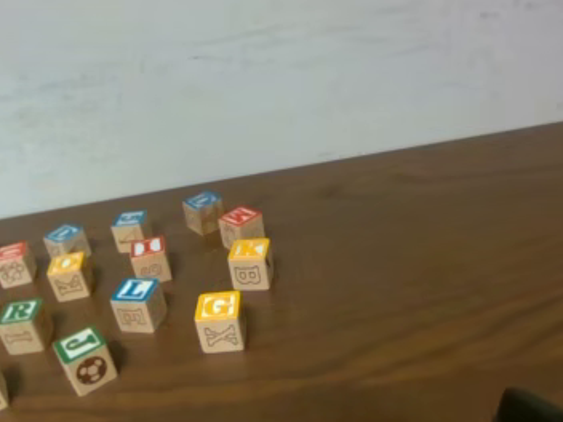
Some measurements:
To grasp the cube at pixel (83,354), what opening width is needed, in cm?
2.9 centimeters
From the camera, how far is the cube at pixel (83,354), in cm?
34.1 centimeters
